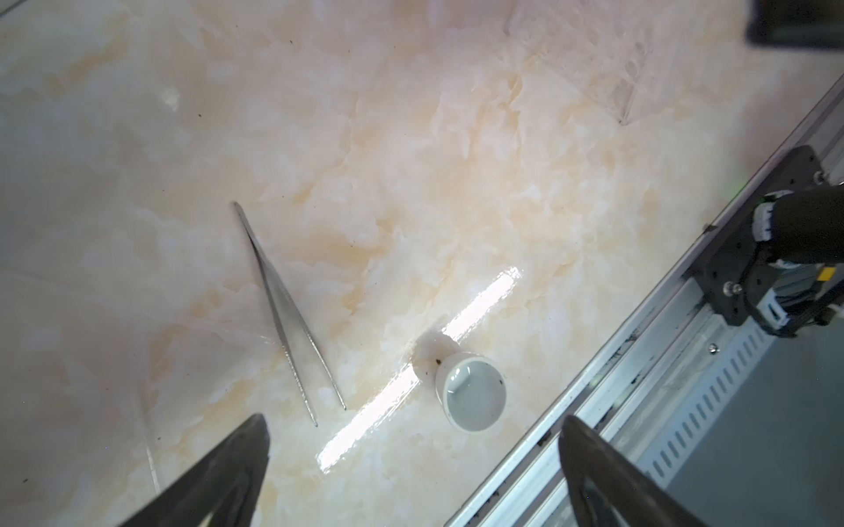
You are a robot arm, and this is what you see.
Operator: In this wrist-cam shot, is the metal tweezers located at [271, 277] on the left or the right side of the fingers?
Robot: That's left.
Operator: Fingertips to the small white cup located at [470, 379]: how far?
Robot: I'd put it at 11.5cm.
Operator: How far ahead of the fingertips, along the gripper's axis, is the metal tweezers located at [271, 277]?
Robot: Still 10.5cm.
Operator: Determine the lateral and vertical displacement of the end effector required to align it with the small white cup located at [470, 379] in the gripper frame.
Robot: You'd move 4.2cm right and 6.8cm down.
